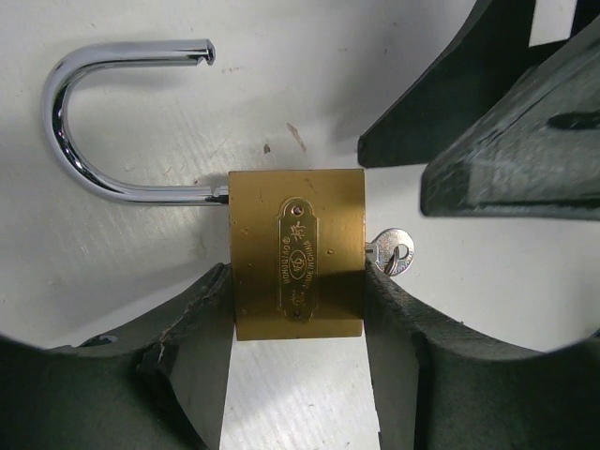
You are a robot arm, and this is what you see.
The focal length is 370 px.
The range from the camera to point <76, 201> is 13.5 cm.
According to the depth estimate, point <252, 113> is 16.3 cm from the camera.
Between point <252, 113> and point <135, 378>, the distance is 12.8 cm.
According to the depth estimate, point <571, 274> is 28.9 cm from the camera.
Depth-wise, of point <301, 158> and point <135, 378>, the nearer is point <135, 378>.
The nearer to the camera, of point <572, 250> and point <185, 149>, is point <185, 149>.
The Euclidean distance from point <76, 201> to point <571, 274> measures 33.9 cm.
